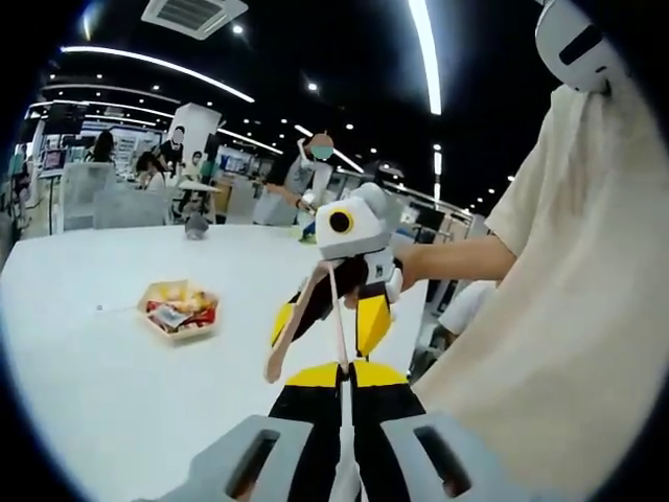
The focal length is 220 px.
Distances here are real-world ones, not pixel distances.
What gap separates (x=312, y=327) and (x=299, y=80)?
398.0cm

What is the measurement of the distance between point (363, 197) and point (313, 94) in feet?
13.83

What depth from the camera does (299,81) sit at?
9.352 ft

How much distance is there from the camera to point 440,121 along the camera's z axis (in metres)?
2.90

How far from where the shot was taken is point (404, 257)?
28.3cm

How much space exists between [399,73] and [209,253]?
3092mm

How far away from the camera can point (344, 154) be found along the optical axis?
5343 millimetres

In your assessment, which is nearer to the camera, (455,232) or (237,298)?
(237,298)

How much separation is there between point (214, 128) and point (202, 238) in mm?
5070

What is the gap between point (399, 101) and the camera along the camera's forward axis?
2813mm

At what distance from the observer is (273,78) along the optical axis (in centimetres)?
284.0

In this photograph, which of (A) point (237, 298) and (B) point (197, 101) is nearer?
(A) point (237, 298)

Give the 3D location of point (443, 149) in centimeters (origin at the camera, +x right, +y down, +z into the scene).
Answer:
(211.9, -224.1, 378.5)

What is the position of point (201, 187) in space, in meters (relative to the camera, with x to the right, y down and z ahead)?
(-1.987, -1.014, 2.608)

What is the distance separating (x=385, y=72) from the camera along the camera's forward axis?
7.200 ft

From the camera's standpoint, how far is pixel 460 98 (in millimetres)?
2084

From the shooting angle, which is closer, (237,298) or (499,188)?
(237,298)

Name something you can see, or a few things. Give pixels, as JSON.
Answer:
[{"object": "white table", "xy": [115, 377]}]
